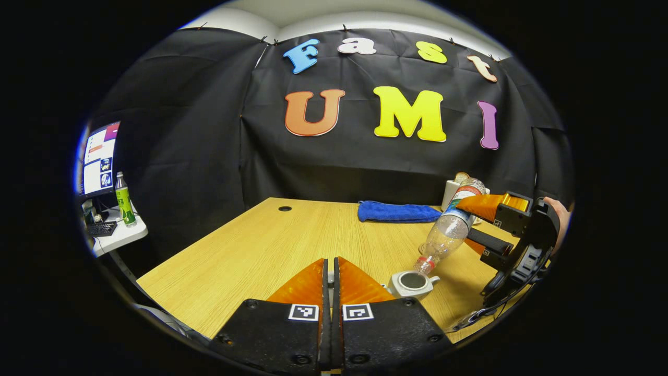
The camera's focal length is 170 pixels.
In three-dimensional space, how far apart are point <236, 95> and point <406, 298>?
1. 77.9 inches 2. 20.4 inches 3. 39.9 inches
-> 3.
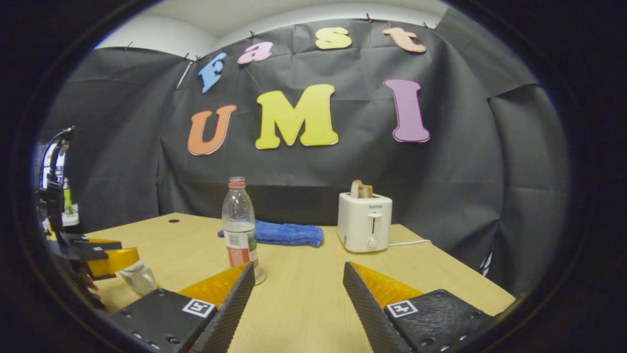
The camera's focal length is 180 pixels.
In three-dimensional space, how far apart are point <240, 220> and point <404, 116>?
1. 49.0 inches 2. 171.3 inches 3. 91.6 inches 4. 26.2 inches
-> 4.
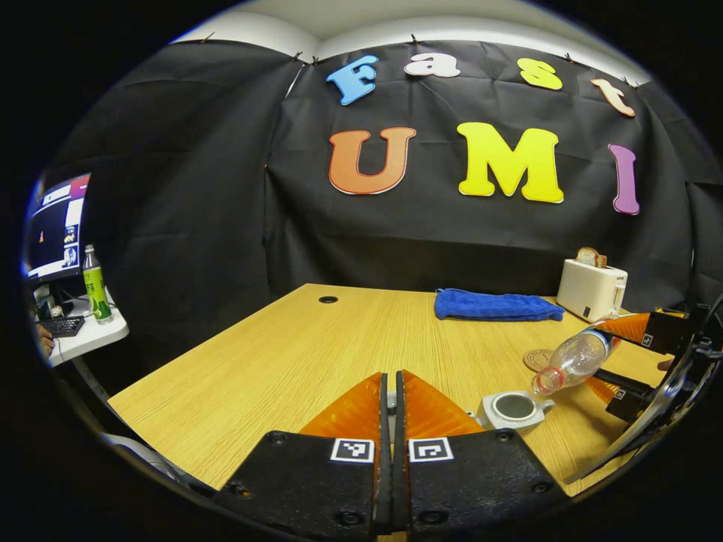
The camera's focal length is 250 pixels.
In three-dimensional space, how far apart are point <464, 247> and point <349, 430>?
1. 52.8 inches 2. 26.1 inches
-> 2.
